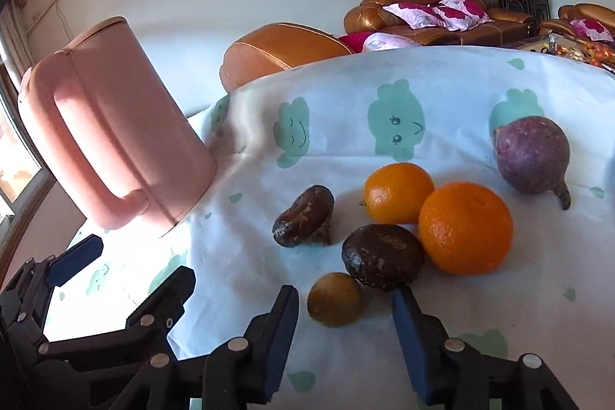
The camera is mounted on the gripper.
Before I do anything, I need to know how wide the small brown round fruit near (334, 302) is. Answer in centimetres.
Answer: 2.5 cm.
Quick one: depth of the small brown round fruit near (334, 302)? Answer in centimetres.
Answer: 11.5 cm.
